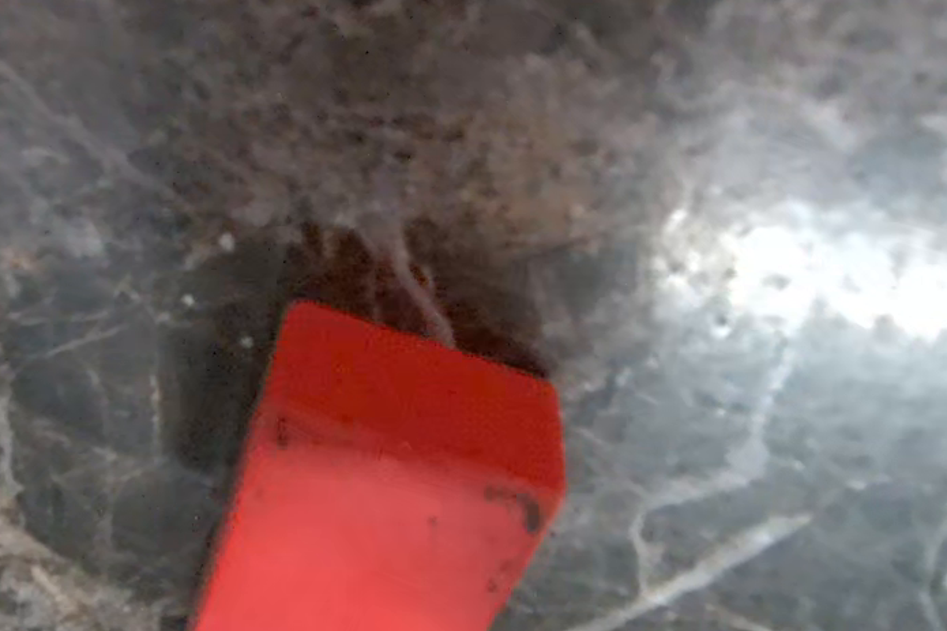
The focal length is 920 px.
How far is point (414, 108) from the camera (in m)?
0.085
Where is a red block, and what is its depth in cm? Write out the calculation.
Location: (397, 502)
Edges: (224, 526), (496, 611)
Span in pixels = √((496 - 224)² + (611 - 526)²) = 285 px
Actual span ≈ 2.9 cm
Distance from the camera = focal length × actual span / span in pixels = 920 × 2.9 / 285 = 9.4 cm
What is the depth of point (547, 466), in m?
0.088
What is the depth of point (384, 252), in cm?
9.3
